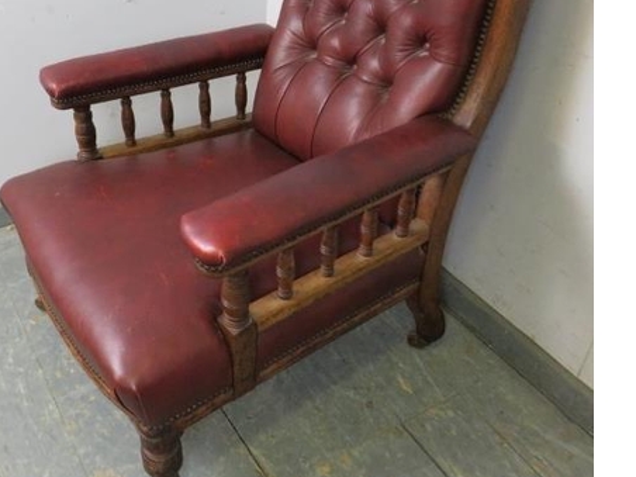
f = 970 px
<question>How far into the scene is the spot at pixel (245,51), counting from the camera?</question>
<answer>1.83m</answer>
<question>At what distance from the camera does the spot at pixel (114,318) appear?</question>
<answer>1.41m</answer>
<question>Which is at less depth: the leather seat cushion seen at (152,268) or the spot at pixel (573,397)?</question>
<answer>the leather seat cushion seen at (152,268)</answer>
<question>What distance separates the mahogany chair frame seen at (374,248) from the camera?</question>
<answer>1.55m</answer>
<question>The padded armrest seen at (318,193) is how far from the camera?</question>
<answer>1.35m</answer>
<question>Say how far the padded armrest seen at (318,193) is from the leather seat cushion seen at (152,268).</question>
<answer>0.31m</answer>
